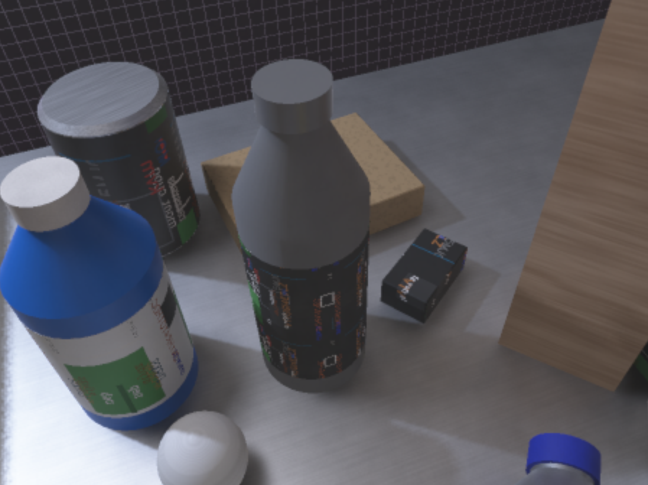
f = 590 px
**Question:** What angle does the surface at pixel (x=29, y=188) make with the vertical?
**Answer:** ~90 deg.

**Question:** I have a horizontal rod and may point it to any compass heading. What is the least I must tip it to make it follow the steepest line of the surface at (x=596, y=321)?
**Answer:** ~90 deg.

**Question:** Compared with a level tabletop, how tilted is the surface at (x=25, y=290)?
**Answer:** ~54 deg.

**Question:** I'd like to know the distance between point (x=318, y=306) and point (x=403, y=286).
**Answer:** ~9 cm.

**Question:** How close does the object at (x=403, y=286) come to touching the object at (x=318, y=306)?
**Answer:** ~2 cm.

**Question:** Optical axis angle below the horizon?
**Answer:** ~47 deg.

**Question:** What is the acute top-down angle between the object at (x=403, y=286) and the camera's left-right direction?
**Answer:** ~55 deg.

